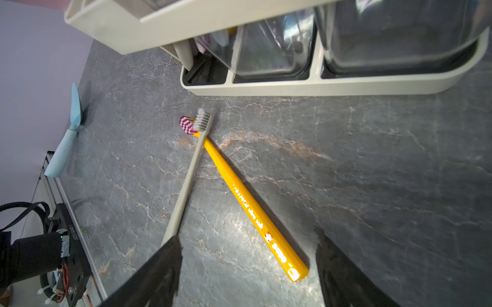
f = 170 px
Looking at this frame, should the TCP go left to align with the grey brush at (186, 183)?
Yes.
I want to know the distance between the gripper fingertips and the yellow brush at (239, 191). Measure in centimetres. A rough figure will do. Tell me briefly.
The yellow brush at (239, 191) is located 6 centimetres from the end effector's fingertips.
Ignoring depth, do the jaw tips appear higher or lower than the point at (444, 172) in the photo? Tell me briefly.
In the photo, the jaw tips appear lower than the point at (444, 172).
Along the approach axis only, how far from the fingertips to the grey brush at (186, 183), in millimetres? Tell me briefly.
The axial distance from the jaws to the grey brush at (186, 183) is 87 millimetres.
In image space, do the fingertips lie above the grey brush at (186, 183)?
No.
